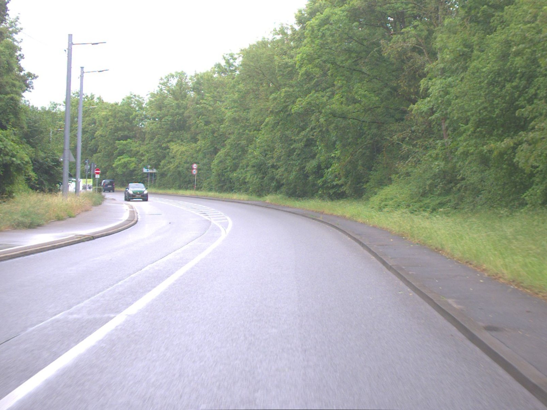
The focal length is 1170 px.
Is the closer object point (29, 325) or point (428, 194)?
point (29, 325)

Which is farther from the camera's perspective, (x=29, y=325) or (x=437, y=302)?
(x=437, y=302)

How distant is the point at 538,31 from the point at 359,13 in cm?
2496

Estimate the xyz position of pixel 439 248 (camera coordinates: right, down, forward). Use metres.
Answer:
(3.63, 0.95, 25.61)

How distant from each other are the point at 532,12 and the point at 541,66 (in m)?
2.05

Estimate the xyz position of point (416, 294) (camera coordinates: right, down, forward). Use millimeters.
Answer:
(1997, 1236, 16341)

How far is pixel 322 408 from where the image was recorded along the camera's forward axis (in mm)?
8128

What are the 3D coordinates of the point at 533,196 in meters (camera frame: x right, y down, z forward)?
(7.12, -0.22, 32.02)

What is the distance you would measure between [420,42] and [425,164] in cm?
550

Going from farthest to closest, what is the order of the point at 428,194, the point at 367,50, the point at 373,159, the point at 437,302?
the point at 373,159 → the point at 367,50 → the point at 428,194 → the point at 437,302

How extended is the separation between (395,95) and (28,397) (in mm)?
58659

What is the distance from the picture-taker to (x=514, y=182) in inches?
1367

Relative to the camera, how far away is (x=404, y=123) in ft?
187

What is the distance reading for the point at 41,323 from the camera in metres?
13.2

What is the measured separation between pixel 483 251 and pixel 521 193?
49.2ft

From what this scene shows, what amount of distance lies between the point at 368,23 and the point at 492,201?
22.8 m

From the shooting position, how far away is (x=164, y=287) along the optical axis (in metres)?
17.6

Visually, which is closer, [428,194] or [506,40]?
[506,40]

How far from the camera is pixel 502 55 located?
33.3 metres

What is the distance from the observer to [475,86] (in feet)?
116

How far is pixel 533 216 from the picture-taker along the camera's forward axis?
3193cm

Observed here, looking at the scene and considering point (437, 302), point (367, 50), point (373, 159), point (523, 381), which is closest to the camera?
point (523, 381)

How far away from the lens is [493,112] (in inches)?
1347
